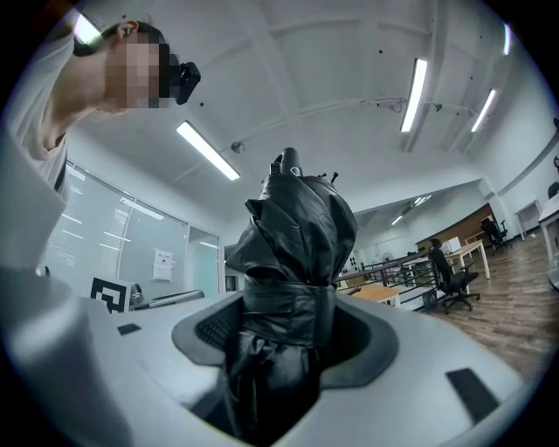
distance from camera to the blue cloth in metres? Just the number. blue cloth not visible
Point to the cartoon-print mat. not in this picture
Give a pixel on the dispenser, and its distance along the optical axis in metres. not in view
is the spot at pixel (232,232) closer than 4.6 metres to the camera yes
Which one is closer to the lens, the spot at pixel (215,202) or the folded black umbrella, in this image? folded black umbrella
How far from the camera would you say the spot at pixel (367,132) is in metres? Just the number. 2.28
